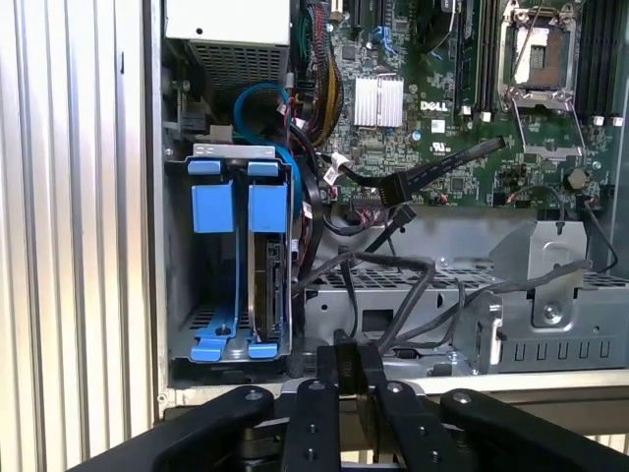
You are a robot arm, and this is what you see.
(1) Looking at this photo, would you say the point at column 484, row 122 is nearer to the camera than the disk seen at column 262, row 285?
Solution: No
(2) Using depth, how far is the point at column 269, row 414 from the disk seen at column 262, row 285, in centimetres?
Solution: 12.0
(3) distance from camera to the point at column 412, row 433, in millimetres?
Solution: 90
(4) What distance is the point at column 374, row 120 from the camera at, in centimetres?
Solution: 34.5
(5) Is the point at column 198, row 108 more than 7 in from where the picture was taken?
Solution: Yes
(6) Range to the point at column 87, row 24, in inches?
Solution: 13.2
